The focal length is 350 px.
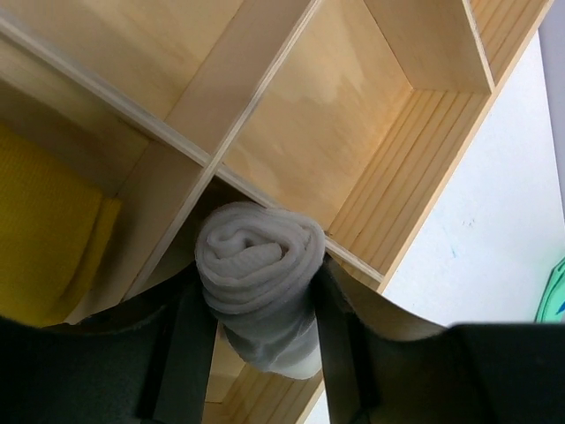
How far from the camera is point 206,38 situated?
12.5 cm

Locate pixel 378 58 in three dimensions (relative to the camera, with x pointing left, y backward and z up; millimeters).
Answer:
(-50, -178, 81)

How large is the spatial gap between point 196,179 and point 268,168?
72mm

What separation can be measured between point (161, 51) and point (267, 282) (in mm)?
86

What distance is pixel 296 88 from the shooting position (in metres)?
0.155

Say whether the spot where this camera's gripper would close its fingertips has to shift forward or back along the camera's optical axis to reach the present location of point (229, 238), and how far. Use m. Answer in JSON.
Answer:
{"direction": "back", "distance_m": 0.039}

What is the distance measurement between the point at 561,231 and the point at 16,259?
0.652m

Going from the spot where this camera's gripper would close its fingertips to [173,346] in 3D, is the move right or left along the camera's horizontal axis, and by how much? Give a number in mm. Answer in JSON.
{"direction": "left", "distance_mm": 20}

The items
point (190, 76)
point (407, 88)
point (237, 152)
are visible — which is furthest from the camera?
point (407, 88)

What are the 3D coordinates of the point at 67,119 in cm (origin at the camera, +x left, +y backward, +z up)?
(6.8, -10.9, 3.0)

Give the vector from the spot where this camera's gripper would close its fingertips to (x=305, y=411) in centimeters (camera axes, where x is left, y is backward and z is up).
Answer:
(-1.7, -1.3, -7.5)

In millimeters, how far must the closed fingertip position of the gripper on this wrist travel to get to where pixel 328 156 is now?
65

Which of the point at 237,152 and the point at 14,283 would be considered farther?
the point at 237,152

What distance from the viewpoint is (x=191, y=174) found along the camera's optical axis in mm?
95

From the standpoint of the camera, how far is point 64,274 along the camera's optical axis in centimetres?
8.6

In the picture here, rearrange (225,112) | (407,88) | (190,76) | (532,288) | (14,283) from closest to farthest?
(14,283), (225,112), (190,76), (407,88), (532,288)

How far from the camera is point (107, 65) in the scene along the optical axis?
0.361 ft

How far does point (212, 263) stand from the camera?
4.21 inches

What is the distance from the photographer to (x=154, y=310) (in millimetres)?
80

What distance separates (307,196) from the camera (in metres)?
0.181

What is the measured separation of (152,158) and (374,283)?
0.114 metres

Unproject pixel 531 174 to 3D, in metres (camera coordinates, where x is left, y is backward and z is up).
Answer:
(-0.267, -0.366, 0.043)

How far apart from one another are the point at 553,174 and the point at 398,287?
28.6cm

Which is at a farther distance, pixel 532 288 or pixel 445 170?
pixel 532 288

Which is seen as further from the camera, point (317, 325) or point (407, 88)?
point (407, 88)

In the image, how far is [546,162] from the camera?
383 millimetres

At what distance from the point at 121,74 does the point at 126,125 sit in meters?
0.017
